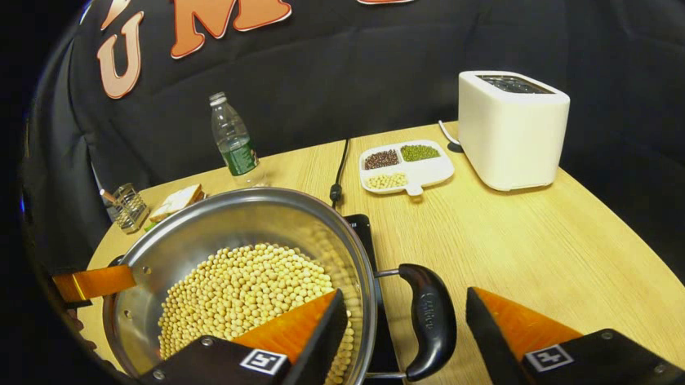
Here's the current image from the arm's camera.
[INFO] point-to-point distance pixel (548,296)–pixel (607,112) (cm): 68.8
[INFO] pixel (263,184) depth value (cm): 48.3
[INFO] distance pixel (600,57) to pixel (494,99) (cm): 61.1
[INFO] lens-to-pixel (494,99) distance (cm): 22.6
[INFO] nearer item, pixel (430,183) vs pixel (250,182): pixel (430,183)
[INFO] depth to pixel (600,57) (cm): 34.1
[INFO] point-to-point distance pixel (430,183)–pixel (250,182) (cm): 31.4
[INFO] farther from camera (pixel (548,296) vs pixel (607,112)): pixel (607,112)
